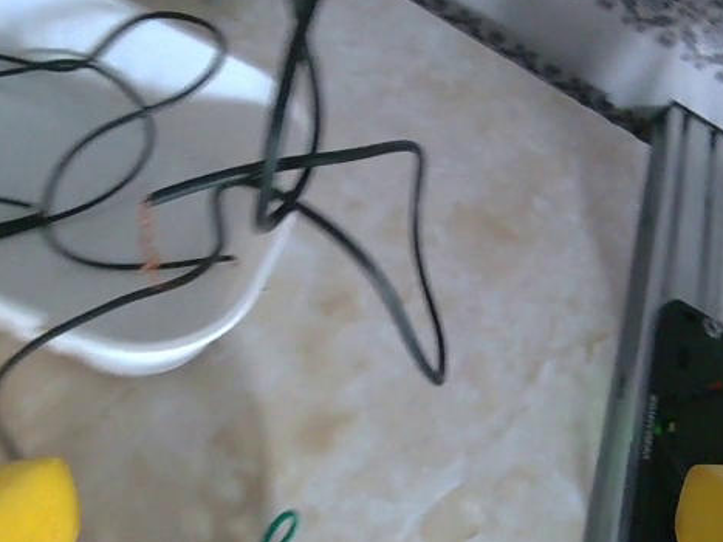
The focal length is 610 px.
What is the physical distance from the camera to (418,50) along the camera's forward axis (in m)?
0.451

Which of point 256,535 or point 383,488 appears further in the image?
point 383,488

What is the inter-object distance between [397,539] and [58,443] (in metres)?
0.157

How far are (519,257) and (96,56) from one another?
27.1 centimetres

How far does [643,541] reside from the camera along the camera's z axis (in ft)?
1.045

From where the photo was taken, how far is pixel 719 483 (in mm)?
84

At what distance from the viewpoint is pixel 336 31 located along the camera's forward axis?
431 mm

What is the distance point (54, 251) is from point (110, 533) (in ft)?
0.433

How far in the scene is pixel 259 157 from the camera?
0.329 m

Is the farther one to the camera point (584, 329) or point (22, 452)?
point (584, 329)

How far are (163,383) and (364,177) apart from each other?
173 mm

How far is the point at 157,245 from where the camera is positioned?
0.311m

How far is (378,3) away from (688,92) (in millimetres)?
281

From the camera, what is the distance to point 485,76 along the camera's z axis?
46.2 centimetres

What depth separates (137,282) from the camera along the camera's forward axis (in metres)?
0.299

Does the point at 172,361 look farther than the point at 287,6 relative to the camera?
No

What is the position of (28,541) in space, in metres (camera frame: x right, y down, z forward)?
(-0.046, 0.037, 0.084)

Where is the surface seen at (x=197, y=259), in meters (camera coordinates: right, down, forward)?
(-0.084, -0.006, 0.313)

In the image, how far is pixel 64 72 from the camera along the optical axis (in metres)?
0.331

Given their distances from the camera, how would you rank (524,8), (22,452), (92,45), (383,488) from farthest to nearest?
(524,8), (92,45), (383,488), (22,452)

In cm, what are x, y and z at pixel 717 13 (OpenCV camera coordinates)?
(27.6, -20.0, 46.3)

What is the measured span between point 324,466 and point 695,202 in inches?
14.63

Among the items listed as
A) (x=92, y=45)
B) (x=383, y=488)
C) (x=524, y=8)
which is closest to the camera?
(x=383, y=488)
